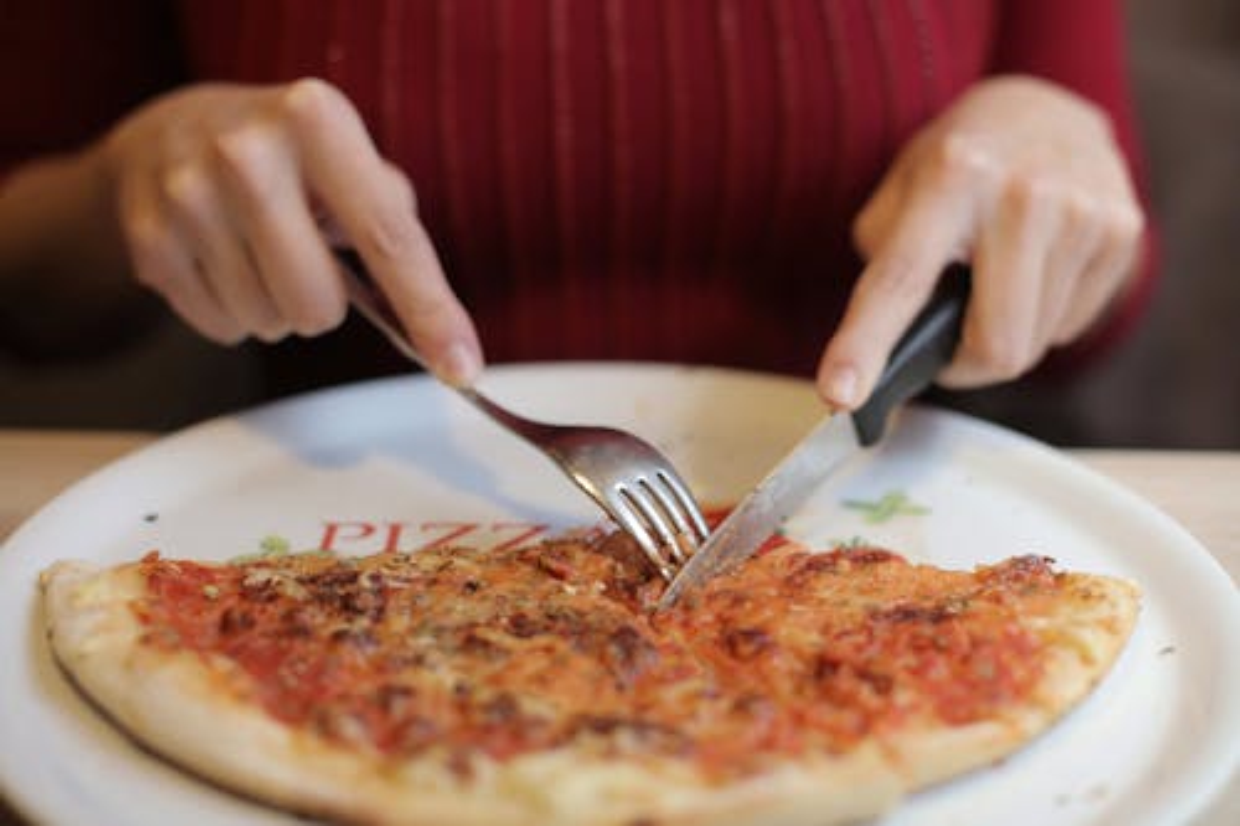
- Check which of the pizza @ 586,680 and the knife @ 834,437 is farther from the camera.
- The knife
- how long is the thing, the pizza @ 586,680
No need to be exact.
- 256 millimeters
